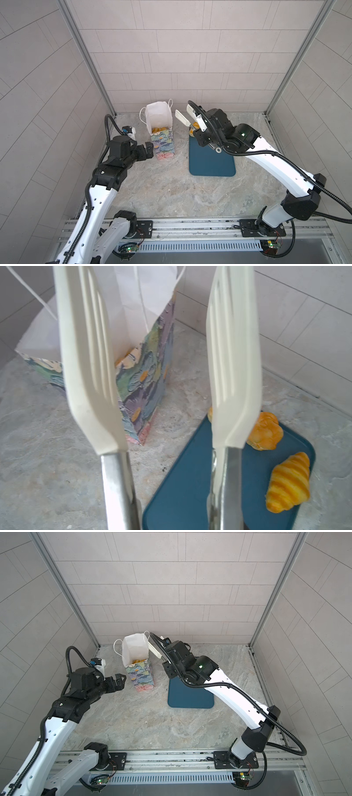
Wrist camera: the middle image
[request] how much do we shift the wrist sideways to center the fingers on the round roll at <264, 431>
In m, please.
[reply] 0.209 metres to the right
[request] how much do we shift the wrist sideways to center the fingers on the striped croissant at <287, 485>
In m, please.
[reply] 0.244 metres to the right
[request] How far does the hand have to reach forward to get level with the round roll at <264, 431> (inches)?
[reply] 11.2 inches
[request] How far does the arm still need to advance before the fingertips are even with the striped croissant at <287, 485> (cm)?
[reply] 21.1 centimetres
